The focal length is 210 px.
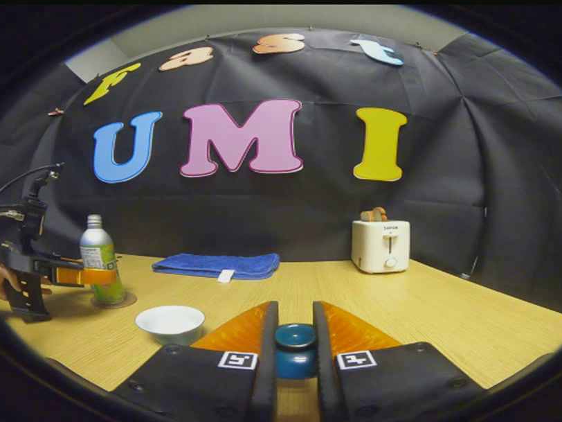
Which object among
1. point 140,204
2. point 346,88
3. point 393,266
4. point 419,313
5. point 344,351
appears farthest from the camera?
point 140,204

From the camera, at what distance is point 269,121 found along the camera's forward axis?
55.8 cm

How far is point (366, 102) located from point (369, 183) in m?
0.311

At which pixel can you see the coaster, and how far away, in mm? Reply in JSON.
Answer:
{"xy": [126, 303], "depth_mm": 246}

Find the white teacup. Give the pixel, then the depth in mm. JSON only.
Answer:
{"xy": [170, 322], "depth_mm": 192}

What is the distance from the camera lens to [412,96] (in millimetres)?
511

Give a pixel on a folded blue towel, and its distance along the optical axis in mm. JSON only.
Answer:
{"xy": [217, 265], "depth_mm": 523}

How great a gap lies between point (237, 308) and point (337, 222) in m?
0.424

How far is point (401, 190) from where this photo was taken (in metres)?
0.589

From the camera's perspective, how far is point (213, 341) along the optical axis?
77mm

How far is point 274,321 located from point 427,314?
26.0 centimetres

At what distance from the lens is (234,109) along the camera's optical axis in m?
0.548

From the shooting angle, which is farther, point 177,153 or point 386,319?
point 177,153

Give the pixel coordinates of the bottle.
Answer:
[98,255]

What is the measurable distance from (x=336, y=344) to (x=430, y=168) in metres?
0.706

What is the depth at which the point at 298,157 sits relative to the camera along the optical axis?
0.581 meters

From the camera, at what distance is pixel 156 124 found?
0.548 metres

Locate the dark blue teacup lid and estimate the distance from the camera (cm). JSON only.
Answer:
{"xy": [295, 341], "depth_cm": 8.6}

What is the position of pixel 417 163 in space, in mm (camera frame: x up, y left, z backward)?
(192, -441, -559)

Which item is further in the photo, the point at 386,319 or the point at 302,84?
the point at 302,84

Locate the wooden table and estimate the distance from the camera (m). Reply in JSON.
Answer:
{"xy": [438, 314], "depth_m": 0.202}

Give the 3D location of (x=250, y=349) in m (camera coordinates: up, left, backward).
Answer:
(-0.069, 0.015, -0.073)

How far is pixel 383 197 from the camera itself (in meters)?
0.601
